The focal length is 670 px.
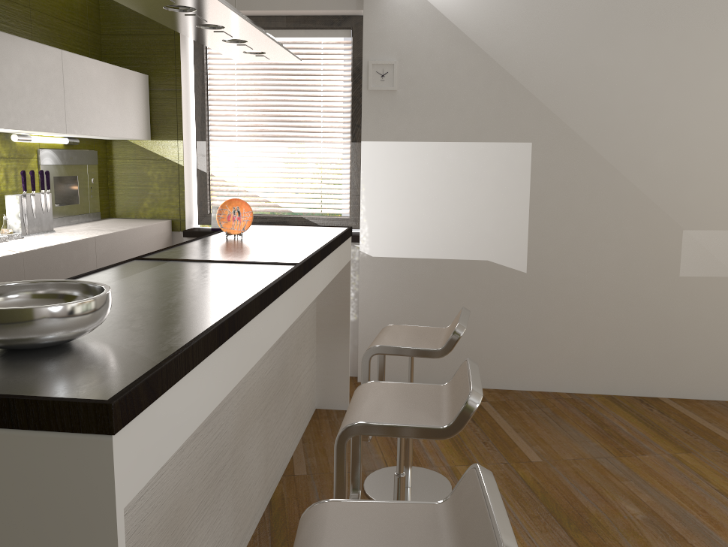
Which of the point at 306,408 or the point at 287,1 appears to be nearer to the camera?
the point at 306,408

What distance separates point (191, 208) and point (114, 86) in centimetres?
102

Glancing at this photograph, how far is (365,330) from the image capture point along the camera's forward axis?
15.0 ft

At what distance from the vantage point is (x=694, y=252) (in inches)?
167

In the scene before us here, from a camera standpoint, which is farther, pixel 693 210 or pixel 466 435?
pixel 693 210

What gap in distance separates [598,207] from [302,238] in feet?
6.73

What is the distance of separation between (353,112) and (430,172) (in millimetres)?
726

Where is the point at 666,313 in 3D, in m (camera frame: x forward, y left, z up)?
(4.32, -1.97, -0.26)

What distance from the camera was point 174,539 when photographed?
1.89 m

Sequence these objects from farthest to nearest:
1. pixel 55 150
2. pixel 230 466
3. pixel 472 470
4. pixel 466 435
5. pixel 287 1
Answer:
pixel 287 1, pixel 55 150, pixel 466 435, pixel 230 466, pixel 472 470

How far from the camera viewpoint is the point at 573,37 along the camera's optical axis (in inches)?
162

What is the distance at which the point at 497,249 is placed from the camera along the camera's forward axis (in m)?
4.38

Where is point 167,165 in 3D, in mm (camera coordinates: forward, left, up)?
(4641, 1364, 748)

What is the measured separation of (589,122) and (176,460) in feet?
11.0

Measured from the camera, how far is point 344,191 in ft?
15.5

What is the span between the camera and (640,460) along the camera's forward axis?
3.46 metres

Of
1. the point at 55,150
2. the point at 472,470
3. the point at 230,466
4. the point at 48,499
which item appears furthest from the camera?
the point at 55,150

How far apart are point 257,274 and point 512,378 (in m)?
2.72

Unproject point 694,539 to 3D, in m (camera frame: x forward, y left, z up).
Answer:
(2.73, -1.37, -1.10)

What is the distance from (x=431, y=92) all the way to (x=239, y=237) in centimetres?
170

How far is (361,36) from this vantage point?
4.51m

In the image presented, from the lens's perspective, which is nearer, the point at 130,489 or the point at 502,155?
the point at 130,489

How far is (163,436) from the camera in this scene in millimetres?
1269
